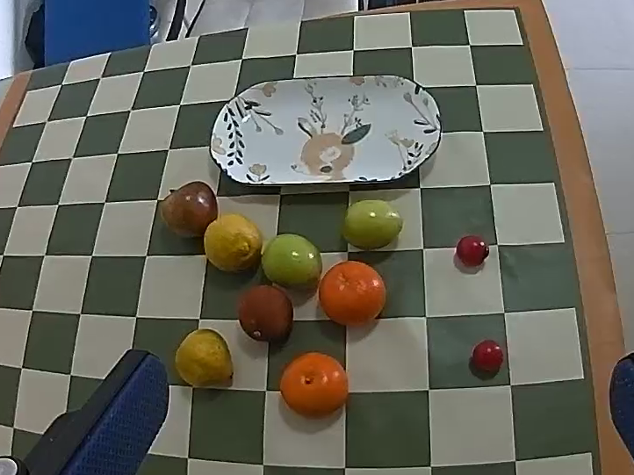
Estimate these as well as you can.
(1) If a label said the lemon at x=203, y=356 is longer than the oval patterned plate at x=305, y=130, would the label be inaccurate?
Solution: Yes.
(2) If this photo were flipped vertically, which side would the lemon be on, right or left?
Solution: Left.
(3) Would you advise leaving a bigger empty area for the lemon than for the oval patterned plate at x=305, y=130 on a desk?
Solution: No.
